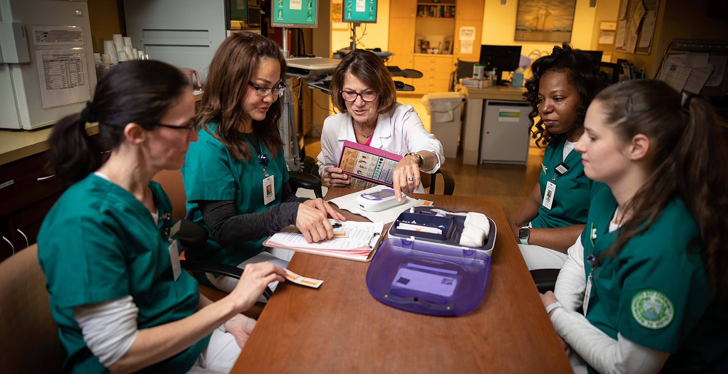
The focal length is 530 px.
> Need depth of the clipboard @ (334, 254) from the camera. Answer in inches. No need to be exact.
51 inches
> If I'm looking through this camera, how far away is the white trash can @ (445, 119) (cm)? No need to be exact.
451 centimetres
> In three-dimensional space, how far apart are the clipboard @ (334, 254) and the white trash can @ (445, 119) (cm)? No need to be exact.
338 centimetres
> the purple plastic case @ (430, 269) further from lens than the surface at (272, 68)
no
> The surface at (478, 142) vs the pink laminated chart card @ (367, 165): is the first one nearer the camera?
no
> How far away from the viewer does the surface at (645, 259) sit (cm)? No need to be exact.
100 centimetres
